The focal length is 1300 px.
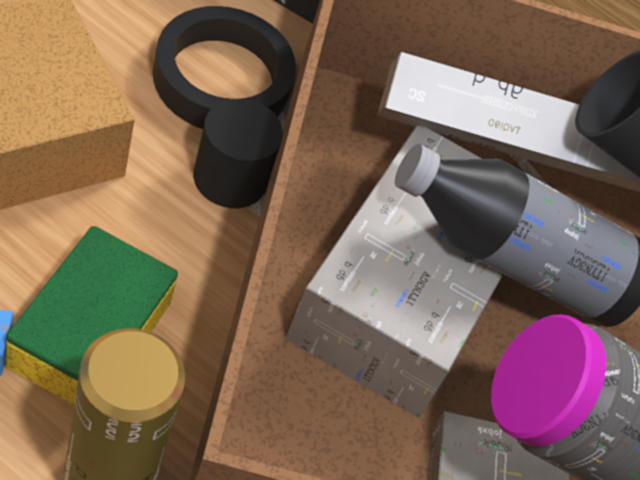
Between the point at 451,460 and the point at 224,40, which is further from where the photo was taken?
the point at 224,40

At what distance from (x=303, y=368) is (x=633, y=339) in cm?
23.9

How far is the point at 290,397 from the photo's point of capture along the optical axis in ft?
2.678

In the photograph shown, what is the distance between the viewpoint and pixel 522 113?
2.840 ft

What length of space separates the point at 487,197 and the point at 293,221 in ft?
0.535

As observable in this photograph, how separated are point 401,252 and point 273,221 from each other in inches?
4.33

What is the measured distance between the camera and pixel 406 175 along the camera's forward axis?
790 millimetres

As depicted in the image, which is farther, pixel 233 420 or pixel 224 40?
pixel 224 40

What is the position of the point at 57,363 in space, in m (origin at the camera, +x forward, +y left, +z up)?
(0.755, 0.152, -0.072)

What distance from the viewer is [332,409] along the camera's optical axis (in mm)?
818

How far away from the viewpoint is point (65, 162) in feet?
2.757

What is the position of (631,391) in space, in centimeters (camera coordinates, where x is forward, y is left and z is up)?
(66.6, -15.9, -7.7)

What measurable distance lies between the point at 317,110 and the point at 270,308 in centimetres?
17.8

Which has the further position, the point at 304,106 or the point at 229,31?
the point at 229,31

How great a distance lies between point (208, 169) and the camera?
87.0 centimetres

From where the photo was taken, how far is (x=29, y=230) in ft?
2.777

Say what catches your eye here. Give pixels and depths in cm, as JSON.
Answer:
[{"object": "box", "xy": [395, 293], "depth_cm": 80.1}, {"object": "sponge", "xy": [87, 309], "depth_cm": 78.0}]

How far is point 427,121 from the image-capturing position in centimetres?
86.8
